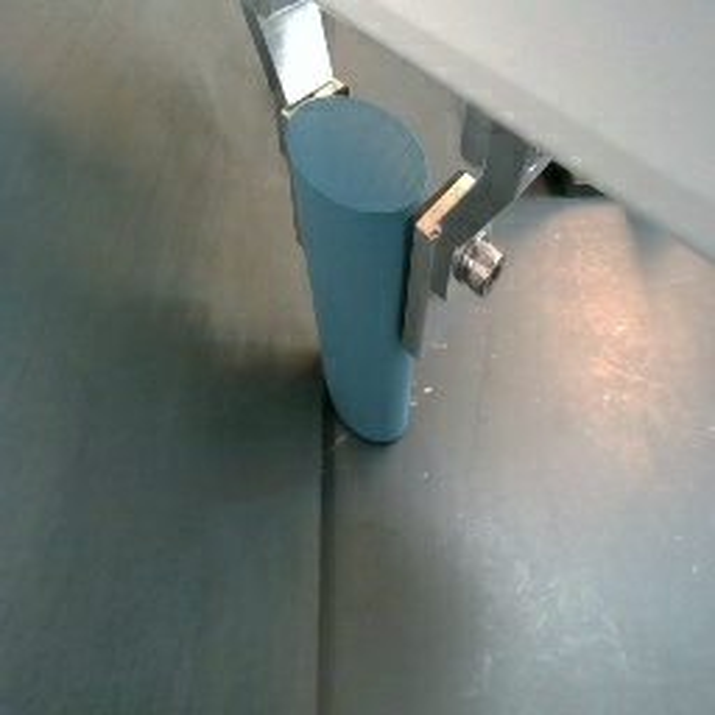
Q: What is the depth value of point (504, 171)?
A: I'd estimate 3.9 in.
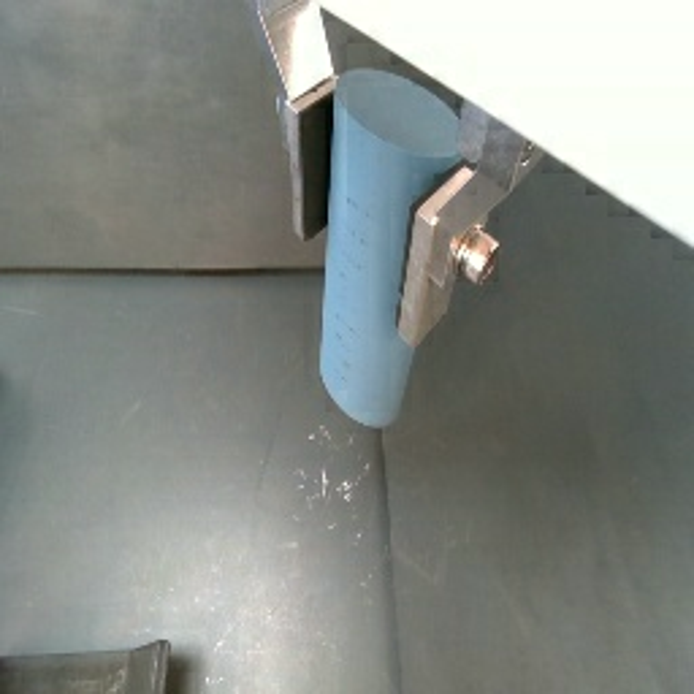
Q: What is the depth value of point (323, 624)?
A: I'd estimate 9.6 in.
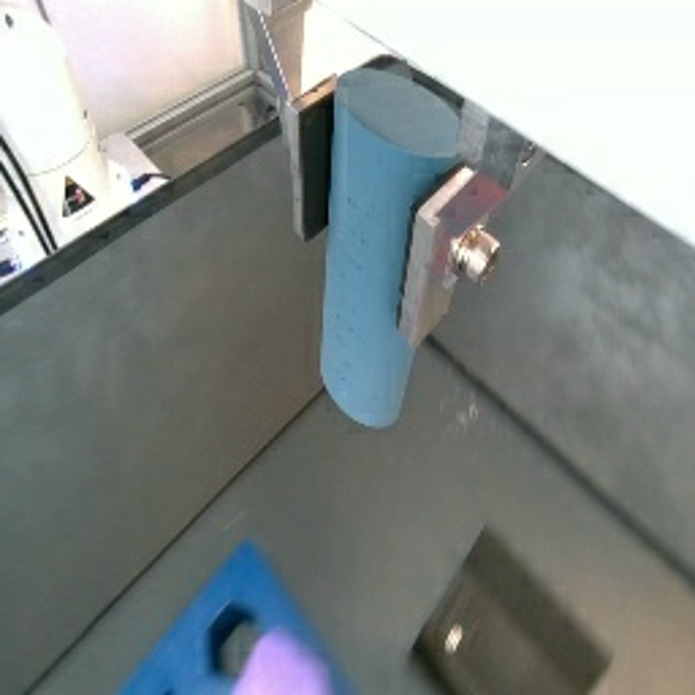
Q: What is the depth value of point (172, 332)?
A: I'd estimate 16.0 in.
